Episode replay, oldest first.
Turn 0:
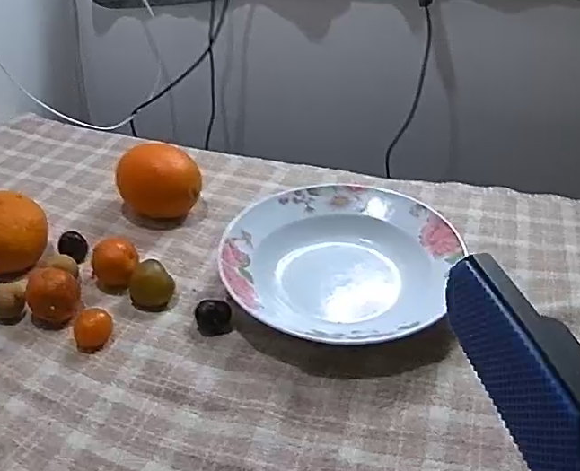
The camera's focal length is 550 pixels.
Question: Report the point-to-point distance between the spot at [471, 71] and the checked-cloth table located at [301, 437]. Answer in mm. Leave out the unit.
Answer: 470

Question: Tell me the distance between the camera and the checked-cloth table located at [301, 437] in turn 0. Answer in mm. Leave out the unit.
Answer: 307

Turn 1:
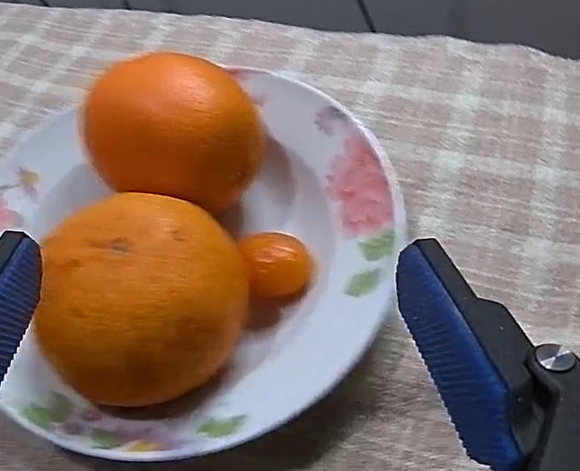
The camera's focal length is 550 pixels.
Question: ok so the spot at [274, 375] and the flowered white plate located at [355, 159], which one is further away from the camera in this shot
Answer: flowered white plate located at [355, 159]

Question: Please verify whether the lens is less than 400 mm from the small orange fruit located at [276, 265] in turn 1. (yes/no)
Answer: yes

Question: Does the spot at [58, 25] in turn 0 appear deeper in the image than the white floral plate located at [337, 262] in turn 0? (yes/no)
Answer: yes

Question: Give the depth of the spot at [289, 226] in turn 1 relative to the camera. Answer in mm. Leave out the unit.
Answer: 224

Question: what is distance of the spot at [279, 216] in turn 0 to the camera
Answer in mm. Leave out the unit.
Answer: 447

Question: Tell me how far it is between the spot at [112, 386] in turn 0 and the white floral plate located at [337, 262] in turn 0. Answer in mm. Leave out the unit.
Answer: 190

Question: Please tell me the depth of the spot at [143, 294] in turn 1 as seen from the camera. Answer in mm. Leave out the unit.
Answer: 155

